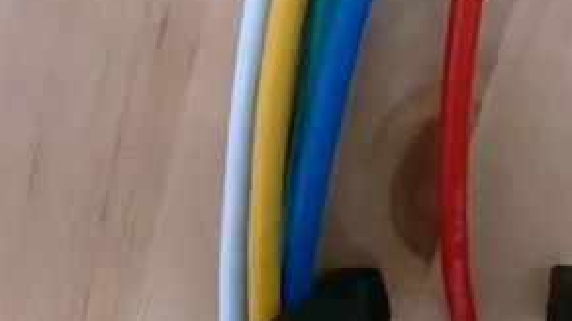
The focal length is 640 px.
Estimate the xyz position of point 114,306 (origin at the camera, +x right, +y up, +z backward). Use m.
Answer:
(-0.027, -0.024, -0.110)

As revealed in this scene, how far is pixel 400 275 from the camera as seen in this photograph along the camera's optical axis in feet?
0.341

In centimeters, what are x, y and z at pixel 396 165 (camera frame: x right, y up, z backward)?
(1.8, -0.1, -10.0)

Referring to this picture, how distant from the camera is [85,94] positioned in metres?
0.104

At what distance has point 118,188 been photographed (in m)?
0.106

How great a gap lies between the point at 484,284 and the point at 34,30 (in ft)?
0.262

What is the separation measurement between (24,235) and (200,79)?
0.038 meters

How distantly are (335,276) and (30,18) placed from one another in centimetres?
5.9

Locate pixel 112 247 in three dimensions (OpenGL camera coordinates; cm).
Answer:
(-2.7, -1.4, -10.8)

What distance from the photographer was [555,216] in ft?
0.322

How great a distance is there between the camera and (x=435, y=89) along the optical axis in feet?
0.320

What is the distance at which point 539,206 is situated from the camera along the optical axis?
0.098 m

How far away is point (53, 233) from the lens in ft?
0.356

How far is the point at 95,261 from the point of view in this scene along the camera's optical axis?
10.9 centimetres

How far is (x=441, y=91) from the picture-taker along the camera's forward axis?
9.4 cm

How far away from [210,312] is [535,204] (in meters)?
0.057

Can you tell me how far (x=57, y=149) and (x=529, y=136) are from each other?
0.073 m

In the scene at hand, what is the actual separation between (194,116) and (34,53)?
0.025 m
